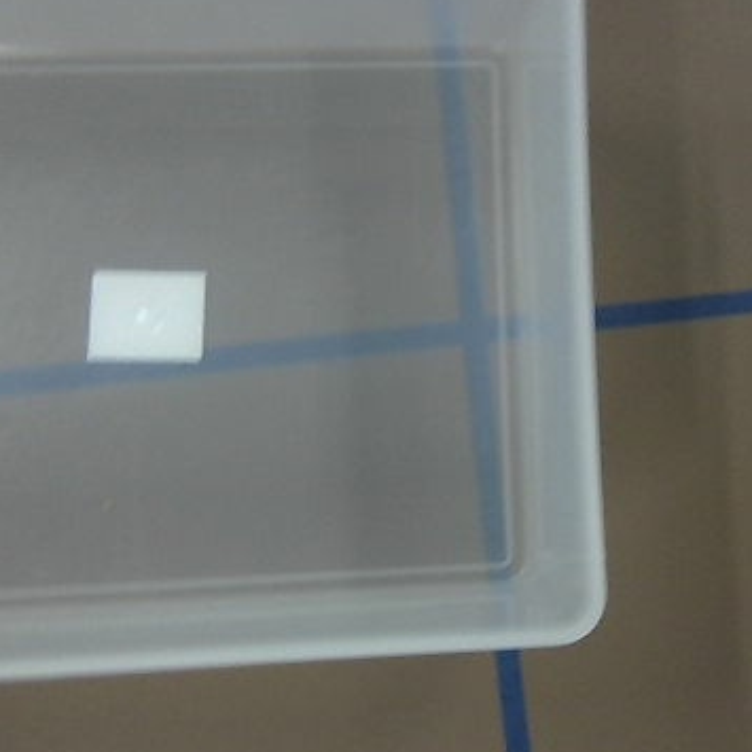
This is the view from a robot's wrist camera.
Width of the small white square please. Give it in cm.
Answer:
4.6cm.
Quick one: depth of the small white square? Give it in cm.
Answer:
40.2cm.
